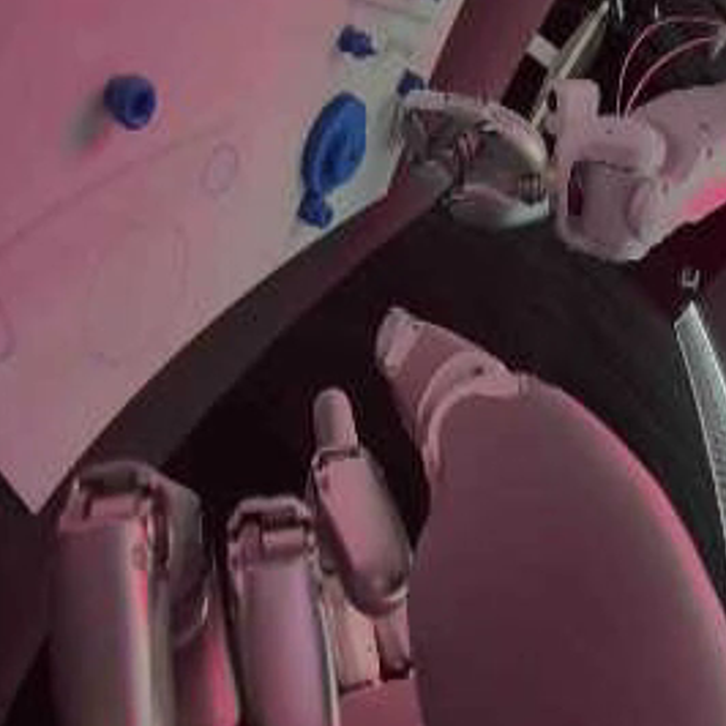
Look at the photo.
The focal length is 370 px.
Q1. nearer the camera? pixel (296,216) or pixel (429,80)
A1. pixel (296,216)

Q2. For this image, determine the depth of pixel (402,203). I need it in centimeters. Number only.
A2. 51.1

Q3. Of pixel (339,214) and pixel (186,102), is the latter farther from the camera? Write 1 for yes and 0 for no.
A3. 0

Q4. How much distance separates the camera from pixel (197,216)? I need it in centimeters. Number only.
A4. 18.4

